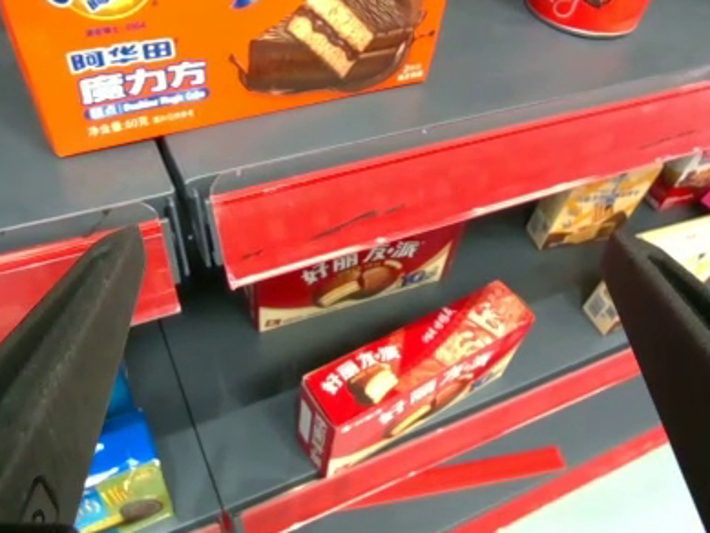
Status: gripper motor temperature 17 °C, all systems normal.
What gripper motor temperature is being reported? 17 °C
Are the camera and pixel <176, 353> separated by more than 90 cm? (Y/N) N.
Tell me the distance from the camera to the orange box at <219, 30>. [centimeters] 22.8 cm.
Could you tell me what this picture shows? It shows a close view of grey, red-edged shelves holding boxed and packaged snacks, with dark gripper fingers at both sides.
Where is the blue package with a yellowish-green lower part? It is on a lower grey shelf at the left, next to the left gripper finger.
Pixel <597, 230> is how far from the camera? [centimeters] 84.1 cm.
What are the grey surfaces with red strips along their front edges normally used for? They are shelves, normally used to hold and display goods in a shop.
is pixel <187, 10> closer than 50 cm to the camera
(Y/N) Y.
